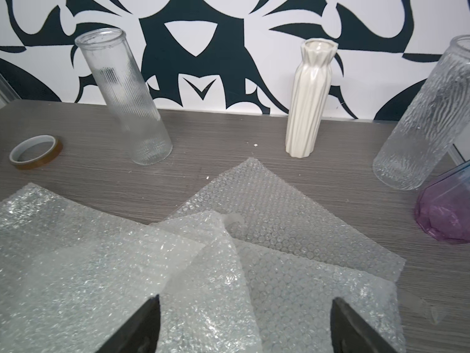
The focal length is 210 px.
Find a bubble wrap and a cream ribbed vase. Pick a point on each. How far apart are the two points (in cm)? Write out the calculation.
Bubble wrap: pixel (288, 224), depth ≈ 32.3 cm
Cream ribbed vase: pixel (318, 49), depth ≈ 29.5 cm
Difference in the image plane ≈ 23.7 cm
Depth difference = 32.3 − 29.5 = 2.8 cm
Distance = √(difference in the image plane² + depth difference²) = √(23.7² + 2.8²) = 23.9 cm
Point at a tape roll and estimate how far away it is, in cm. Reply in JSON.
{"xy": [24, 165], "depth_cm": 41.4}
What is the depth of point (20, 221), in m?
0.33
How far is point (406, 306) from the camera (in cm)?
25.3
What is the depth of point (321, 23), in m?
0.41
